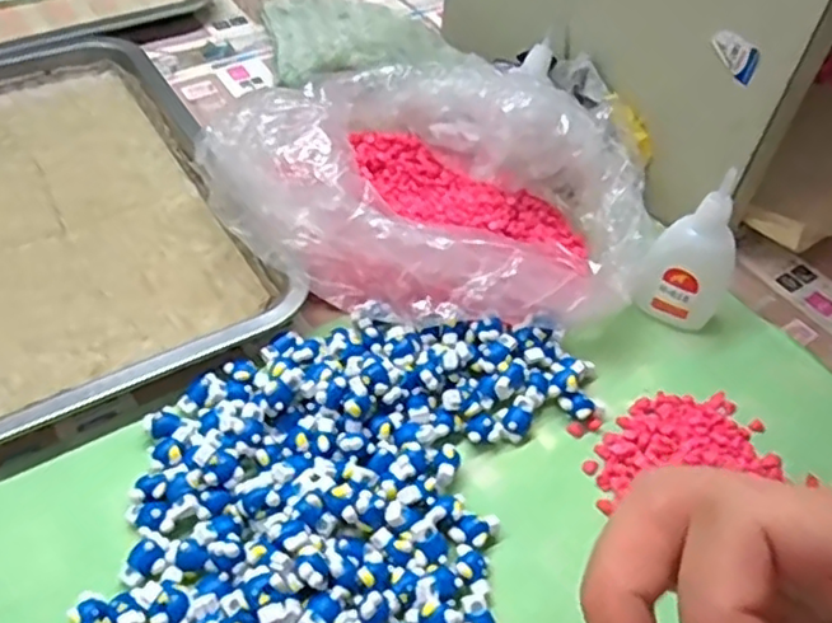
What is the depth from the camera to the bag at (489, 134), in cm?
43.0
